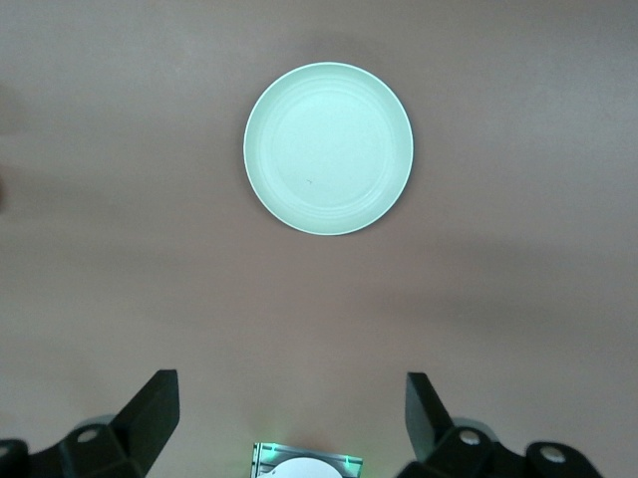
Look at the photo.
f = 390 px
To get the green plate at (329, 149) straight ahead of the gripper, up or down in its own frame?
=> up
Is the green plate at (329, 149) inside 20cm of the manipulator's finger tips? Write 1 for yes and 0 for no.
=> 0
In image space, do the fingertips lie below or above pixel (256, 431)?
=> above
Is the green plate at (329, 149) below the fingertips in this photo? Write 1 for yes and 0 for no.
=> 0
